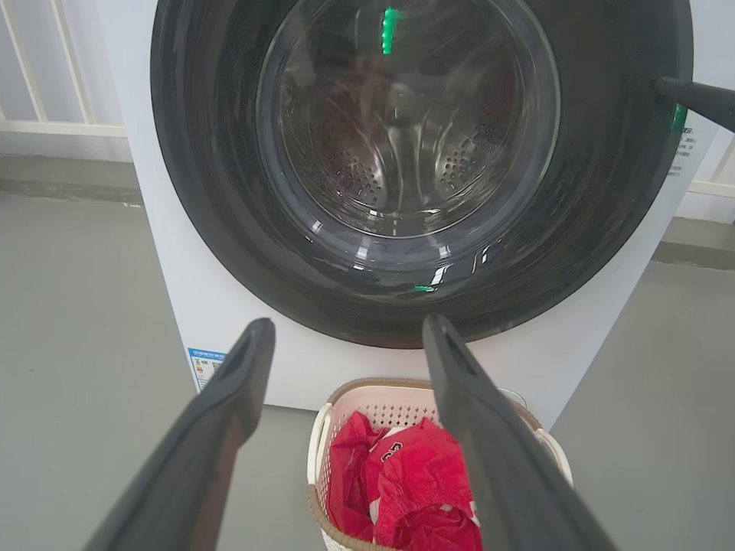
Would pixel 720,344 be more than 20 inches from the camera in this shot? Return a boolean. True
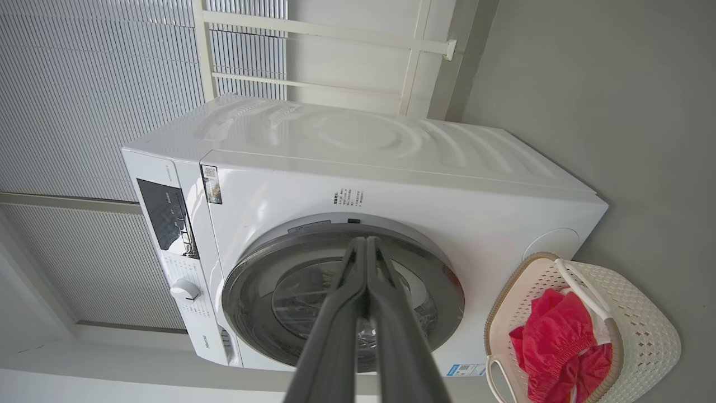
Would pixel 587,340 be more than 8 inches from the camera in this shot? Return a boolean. True
